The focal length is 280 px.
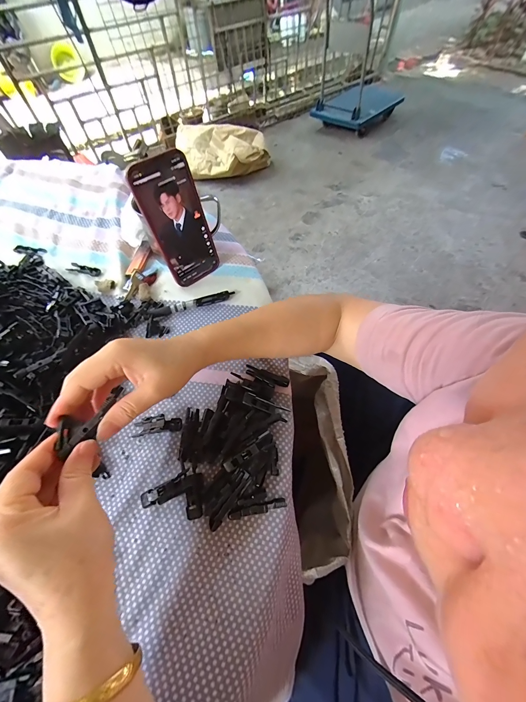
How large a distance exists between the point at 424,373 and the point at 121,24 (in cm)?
281.6

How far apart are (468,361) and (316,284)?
1.36 m

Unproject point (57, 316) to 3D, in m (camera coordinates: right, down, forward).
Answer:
(-0.263, -0.045, 0.357)

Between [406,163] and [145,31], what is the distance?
6.690 feet

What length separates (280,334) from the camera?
0.33 meters

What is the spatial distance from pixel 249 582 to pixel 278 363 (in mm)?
220

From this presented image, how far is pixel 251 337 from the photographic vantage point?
0.30 meters

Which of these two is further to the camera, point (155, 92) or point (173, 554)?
point (155, 92)

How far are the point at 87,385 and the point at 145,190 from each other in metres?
0.24

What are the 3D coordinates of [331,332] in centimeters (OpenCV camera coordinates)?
(8.6, -2.3, 34.9)

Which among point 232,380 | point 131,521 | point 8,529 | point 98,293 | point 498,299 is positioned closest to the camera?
point 8,529

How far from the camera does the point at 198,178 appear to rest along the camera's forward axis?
2.09 m

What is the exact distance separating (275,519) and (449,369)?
8.40 inches

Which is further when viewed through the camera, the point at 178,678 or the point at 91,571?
the point at 178,678

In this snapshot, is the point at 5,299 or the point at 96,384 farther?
the point at 5,299

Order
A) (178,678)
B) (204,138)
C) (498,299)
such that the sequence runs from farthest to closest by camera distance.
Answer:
(204,138), (498,299), (178,678)

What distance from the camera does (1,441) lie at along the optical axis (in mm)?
268

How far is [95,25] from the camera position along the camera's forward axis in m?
1.82

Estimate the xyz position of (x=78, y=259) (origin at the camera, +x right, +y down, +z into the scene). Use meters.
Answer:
(-0.304, -0.151, 0.459)

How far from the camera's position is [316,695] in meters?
0.38

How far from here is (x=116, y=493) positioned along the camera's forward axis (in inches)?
11.02

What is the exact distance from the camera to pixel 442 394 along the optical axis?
0.25 meters

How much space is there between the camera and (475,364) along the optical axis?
0.23 metres
